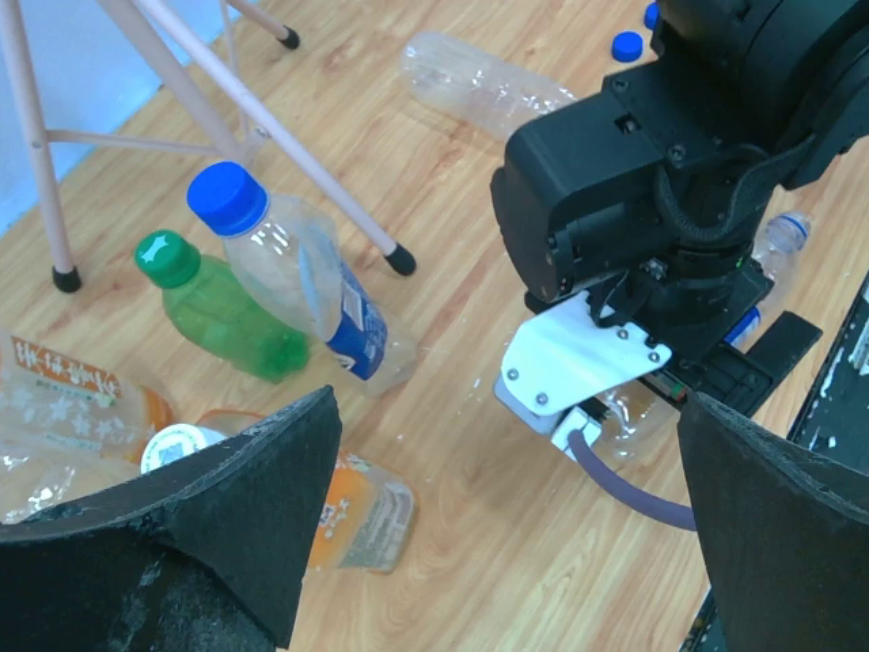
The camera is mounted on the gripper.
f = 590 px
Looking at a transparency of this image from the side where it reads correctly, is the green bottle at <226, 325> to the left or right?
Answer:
left
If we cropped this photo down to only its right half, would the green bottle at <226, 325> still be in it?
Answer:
no
